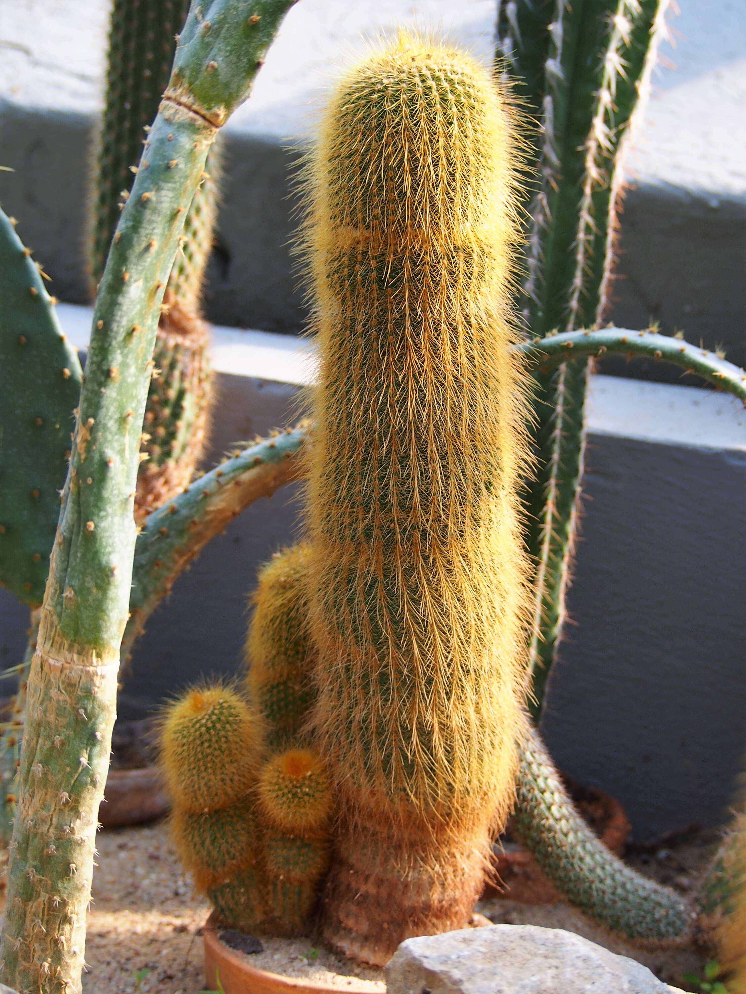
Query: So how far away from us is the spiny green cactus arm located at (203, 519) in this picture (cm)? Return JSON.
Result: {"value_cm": 69.3}
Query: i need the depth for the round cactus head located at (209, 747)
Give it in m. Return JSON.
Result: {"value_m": 0.615}
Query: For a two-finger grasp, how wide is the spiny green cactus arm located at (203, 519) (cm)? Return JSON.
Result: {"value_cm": 2.8}
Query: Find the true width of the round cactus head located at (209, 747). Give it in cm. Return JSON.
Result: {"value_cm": 4.4}
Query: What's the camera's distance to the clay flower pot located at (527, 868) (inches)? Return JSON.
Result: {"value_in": 30.5}
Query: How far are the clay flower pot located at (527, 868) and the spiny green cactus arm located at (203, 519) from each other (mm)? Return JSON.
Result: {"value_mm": 275}
